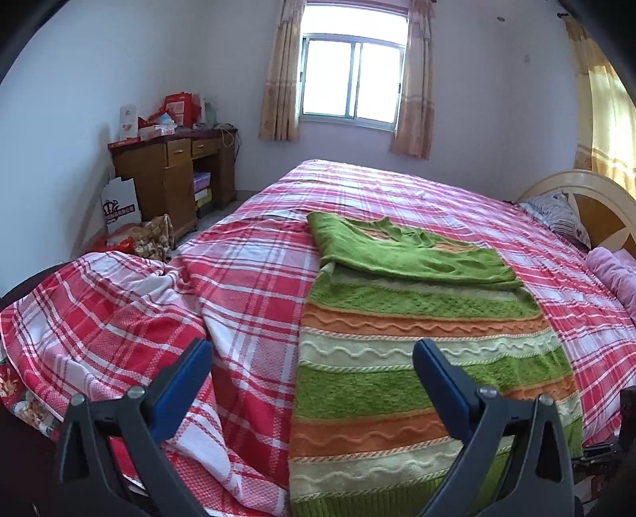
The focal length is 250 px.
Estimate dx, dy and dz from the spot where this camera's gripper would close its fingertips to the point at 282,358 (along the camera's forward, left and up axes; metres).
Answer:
(0.096, 0.027, -0.050)

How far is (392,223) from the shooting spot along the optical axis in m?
0.554

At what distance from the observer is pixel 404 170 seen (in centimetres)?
209.9

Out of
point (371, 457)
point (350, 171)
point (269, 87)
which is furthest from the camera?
point (269, 87)

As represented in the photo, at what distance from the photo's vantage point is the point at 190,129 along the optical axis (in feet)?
4.707

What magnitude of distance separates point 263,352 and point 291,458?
108 mm

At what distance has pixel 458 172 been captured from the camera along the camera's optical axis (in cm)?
196.5

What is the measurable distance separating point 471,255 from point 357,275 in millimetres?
301

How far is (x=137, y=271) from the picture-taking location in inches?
11.31

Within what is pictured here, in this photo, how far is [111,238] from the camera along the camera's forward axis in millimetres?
1211

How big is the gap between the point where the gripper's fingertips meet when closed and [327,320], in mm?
128

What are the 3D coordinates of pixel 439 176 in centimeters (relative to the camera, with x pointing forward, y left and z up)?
(204.3, -128.5, 93.8)

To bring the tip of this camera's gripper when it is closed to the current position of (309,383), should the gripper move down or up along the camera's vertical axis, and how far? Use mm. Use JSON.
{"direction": "down", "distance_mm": 64}

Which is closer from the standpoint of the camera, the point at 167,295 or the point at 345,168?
the point at 167,295

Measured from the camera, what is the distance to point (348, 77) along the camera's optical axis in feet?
5.853

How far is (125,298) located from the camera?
0.757 ft

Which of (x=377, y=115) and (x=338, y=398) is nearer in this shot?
(x=338, y=398)

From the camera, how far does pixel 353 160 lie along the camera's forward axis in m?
2.149

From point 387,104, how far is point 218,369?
8.318 feet

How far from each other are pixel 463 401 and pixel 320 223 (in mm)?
368

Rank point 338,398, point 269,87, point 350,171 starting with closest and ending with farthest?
point 338,398, point 350,171, point 269,87

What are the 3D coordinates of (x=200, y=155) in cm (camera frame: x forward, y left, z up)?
(160.5, 85.9, 90.0)

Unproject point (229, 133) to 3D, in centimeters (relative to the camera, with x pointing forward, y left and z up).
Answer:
(191.6, 75.1, 127.7)

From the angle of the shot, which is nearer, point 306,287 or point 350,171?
point 306,287

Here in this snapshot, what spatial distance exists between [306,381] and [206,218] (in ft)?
6.732

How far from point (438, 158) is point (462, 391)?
2505 mm

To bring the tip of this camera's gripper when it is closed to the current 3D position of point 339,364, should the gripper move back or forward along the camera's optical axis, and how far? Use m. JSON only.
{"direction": "forward", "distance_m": 0.087}
